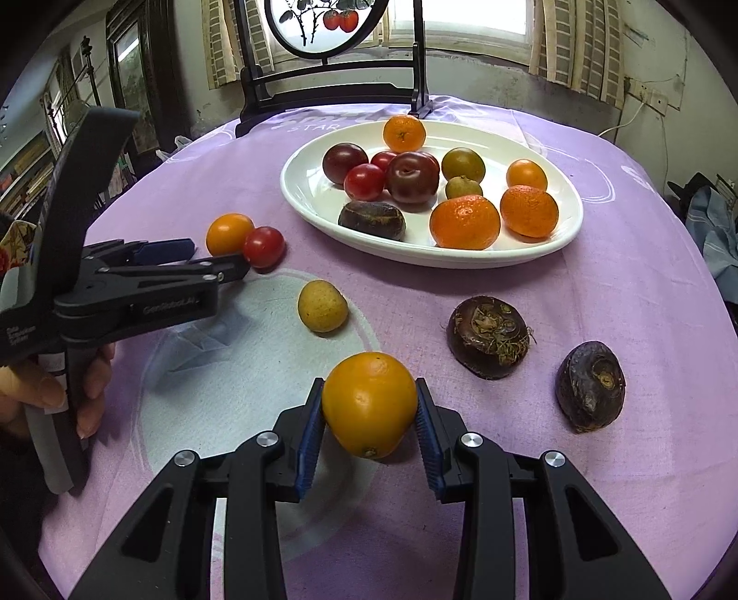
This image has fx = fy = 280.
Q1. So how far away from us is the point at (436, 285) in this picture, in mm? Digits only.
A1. 168

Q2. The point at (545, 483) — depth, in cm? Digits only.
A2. 5.5

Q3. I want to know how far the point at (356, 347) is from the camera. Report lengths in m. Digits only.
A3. 0.145

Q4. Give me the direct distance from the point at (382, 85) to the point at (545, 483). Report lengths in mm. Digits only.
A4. 537

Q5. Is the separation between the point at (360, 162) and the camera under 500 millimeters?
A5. yes

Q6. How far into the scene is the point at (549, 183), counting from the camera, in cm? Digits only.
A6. 20.7

